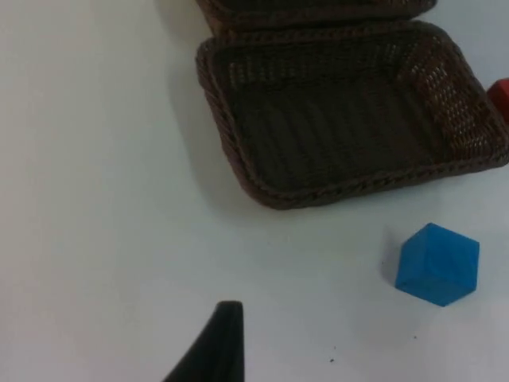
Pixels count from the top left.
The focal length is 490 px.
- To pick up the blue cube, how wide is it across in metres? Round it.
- 0.07 m.
